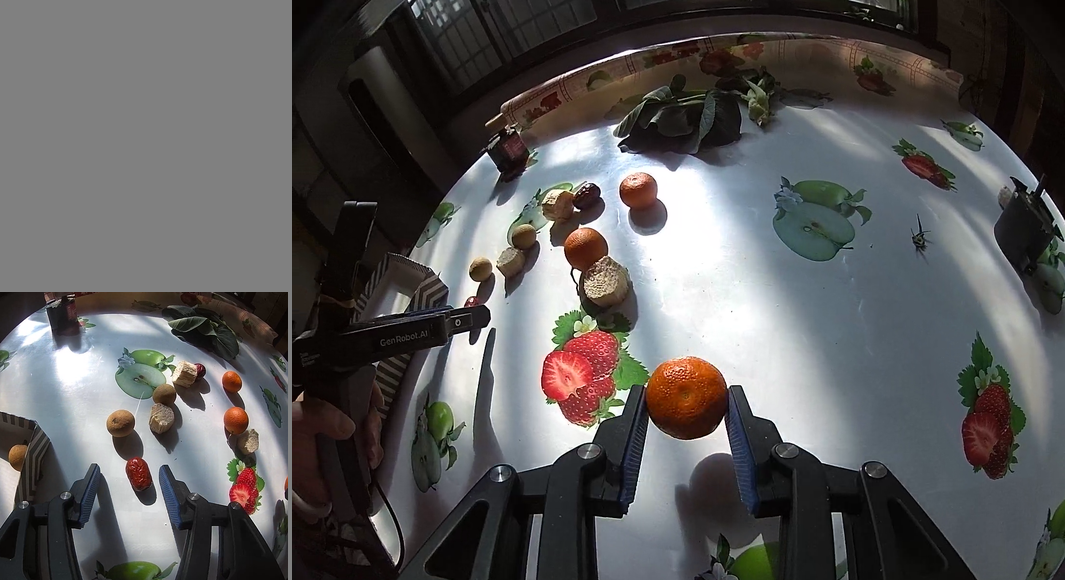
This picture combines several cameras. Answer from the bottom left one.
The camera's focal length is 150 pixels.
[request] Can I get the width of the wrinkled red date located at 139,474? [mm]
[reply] Maybe 18 mm.
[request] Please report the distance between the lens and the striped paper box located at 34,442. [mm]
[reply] Somewhere near 98 mm.
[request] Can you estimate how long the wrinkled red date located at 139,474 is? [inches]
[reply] It's 1.1 in long.
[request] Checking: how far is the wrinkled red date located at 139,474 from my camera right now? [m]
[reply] 0.113 m or so.
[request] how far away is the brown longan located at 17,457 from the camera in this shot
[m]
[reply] Around 0.097 m.
